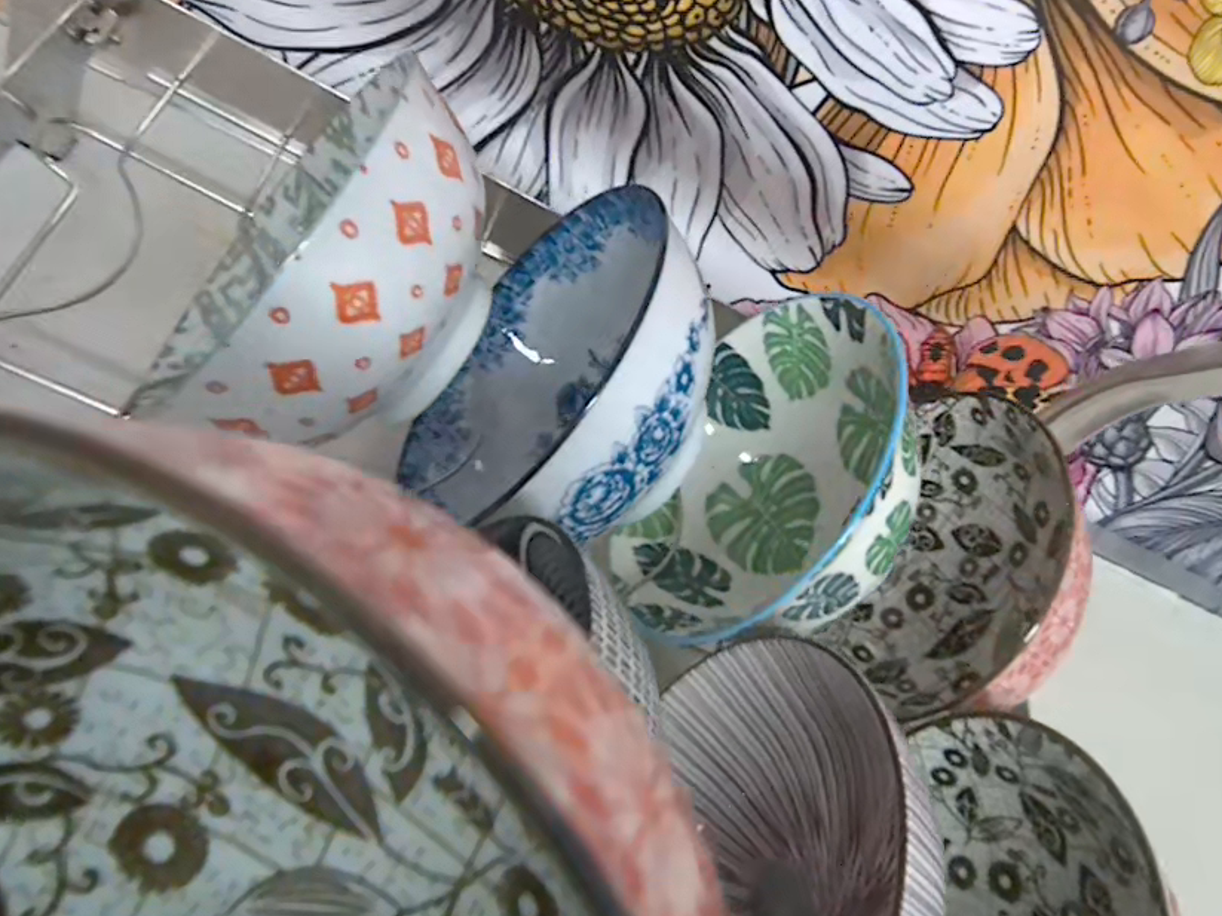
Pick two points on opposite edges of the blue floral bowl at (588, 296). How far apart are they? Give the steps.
Real span ≈ 8.1 cm
Edges: (508, 515), (676, 237)
Span in pixels = √((676 − 508)² + (515 − 237)²) = 325 px
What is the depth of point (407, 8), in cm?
40.6
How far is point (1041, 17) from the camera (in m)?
0.396
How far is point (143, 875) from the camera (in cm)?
12.2
